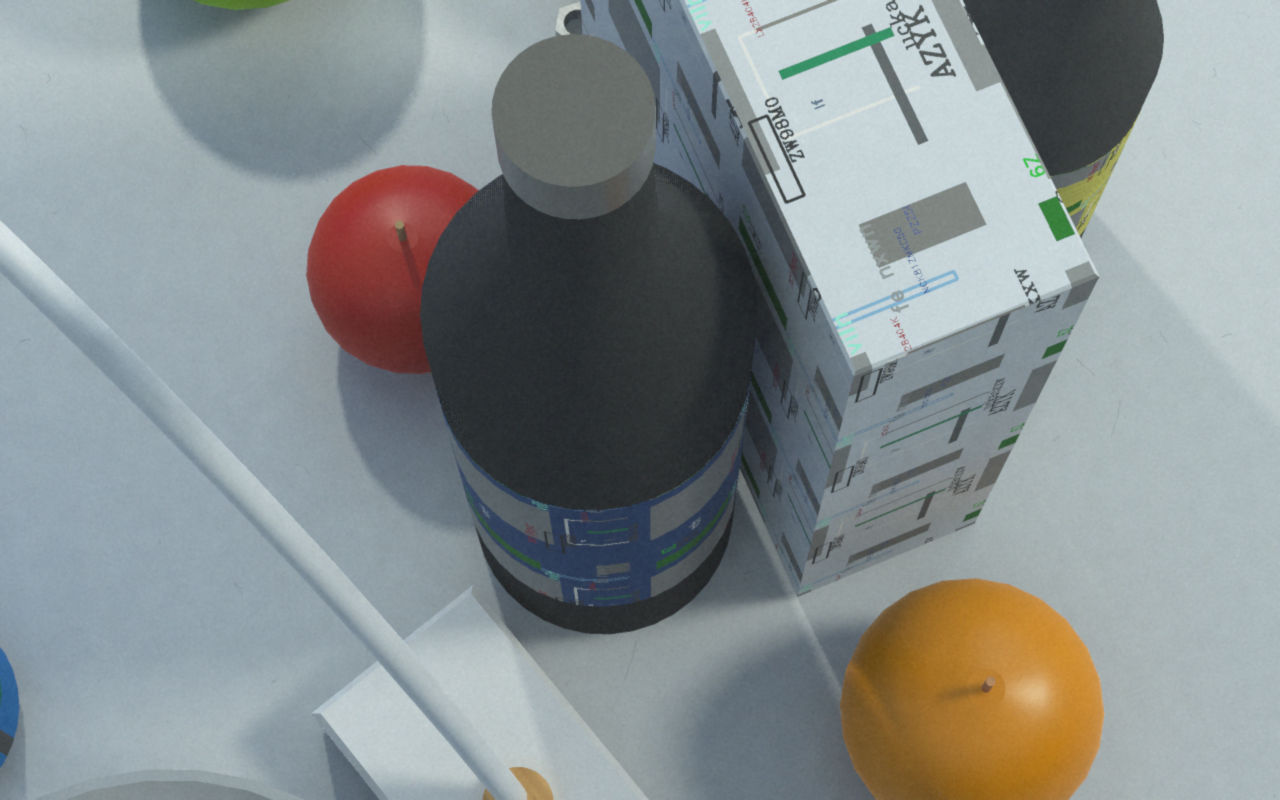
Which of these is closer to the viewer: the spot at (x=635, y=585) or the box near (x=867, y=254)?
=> The box near (x=867, y=254) is nearer.
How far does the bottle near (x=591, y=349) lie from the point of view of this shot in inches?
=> 21.3 inches, roughly.
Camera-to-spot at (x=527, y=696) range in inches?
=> Depth: 28.4 inches.
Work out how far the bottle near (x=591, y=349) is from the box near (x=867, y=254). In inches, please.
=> approx 2.4 inches
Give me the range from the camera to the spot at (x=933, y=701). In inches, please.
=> It's 26.8 inches away.
